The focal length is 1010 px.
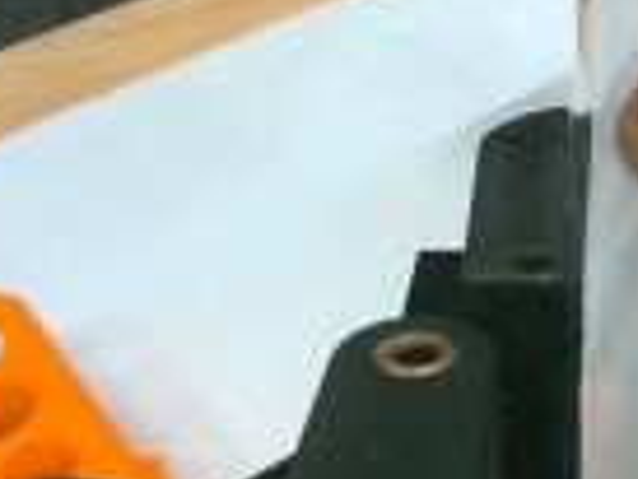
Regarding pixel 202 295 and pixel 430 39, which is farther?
pixel 430 39

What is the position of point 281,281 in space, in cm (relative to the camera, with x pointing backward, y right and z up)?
(-33.4, -1.0, -1.3)

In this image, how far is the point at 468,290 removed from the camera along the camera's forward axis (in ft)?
0.25

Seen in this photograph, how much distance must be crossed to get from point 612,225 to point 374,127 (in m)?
0.31

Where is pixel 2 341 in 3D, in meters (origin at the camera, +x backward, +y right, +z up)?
(-0.263, -0.072, -0.023)

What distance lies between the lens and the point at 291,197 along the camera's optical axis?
36.3 centimetres

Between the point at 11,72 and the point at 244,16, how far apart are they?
0.344 feet

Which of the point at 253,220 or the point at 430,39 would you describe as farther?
the point at 430,39

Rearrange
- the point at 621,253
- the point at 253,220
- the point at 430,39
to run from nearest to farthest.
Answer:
the point at 621,253 < the point at 253,220 < the point at 430,39

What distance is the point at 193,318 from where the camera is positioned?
12.87 inches

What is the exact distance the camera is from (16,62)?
0.49 meters

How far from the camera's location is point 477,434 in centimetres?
6.4

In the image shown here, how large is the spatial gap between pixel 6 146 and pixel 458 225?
176mm

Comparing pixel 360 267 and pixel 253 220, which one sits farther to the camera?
pixel 253 220

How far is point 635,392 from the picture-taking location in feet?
0.28

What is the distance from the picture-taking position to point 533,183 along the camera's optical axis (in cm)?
8.7

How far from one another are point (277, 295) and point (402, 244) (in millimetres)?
44

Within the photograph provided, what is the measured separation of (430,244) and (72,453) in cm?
13.9

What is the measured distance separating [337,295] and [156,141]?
0.11 m

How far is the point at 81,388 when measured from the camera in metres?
0.25

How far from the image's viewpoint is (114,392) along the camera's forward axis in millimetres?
310

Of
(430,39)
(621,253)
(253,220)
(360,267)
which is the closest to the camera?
(621,253)

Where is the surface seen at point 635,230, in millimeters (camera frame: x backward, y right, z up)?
(-76, 24, 1)
